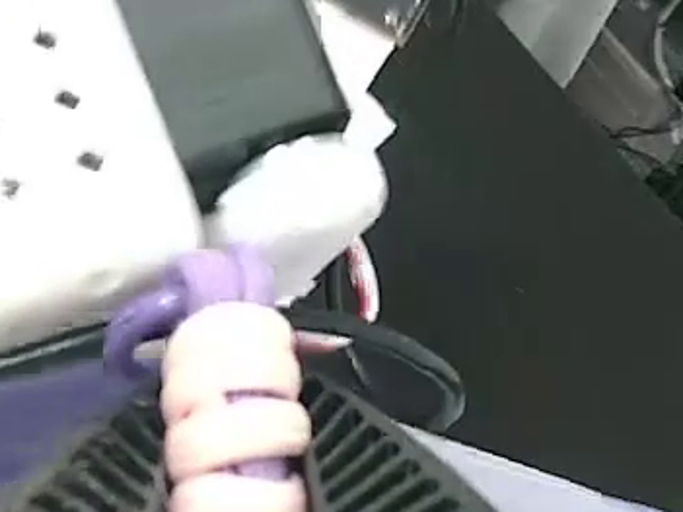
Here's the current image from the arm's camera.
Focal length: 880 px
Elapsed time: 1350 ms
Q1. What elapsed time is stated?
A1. The stated elapsed time is 1350 ms.

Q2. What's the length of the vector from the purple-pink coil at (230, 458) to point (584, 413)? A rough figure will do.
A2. A straight line from the purple-pink coil at (230, 458) to point (584, 413) would be 32 centimeters long.

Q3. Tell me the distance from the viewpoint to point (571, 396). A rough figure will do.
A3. The estimated depth of point (571, 396) from the camera is 40 centimeters.

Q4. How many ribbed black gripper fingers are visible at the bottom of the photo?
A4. There are two ribbed black gripper fingers.

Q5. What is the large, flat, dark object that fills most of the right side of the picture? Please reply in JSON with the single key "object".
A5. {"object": "table"}

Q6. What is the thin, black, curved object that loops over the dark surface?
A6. A black cable

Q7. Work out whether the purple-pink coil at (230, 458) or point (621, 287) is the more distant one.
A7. Depth comparison of the purple-pink coil at (230, 458) and point (621, 287): the farther is point (621, 287).

